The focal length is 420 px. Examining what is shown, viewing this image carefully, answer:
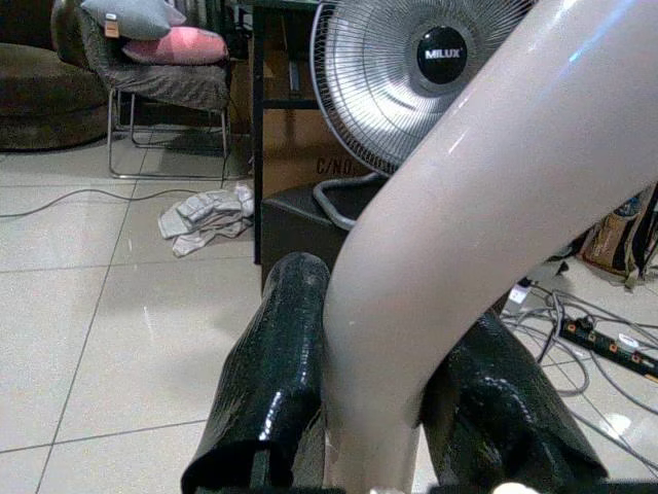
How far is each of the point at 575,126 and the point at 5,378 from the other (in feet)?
3.374

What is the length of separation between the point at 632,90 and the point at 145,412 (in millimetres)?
875

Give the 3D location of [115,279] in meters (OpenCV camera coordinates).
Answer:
(-0.543, 0.098, 1.041)

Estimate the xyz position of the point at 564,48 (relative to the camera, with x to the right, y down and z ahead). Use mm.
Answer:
(38, -31, 67)

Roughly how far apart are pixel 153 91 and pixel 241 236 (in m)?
0.577

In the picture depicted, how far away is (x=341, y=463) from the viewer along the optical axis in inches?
3.16

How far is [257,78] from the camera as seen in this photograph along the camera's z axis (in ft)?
2.957

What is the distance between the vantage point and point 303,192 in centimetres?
90.2

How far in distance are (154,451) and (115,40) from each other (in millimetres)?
1232

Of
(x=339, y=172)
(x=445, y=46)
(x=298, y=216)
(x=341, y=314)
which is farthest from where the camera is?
(x=339, y=172)

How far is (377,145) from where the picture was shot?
73.9cm

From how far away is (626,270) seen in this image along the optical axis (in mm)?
1210

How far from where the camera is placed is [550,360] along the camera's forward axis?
947mm

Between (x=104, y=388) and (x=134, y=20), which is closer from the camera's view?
(x=104, y=388)

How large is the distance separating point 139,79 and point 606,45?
1.515m

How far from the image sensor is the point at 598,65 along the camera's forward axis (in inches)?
2.55

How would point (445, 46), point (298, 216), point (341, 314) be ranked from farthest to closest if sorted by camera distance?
1. point (298, 216)
2. point (445, 46)
3. point (341, 314)

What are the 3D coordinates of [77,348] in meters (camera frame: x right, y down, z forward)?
(-0.532, 0.227, 0.865)

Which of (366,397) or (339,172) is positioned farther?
(339,172)

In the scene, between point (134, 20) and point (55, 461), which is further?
point (134, 20)

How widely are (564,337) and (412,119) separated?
681 millimetres

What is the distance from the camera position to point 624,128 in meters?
0.066

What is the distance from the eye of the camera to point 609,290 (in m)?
1.185
